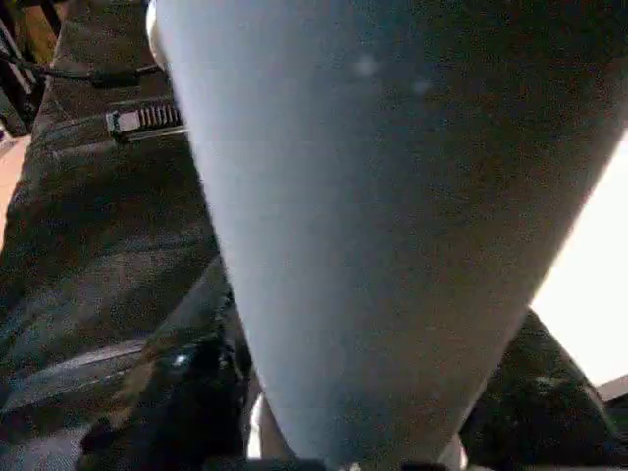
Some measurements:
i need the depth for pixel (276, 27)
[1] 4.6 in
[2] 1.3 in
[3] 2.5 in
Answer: 2
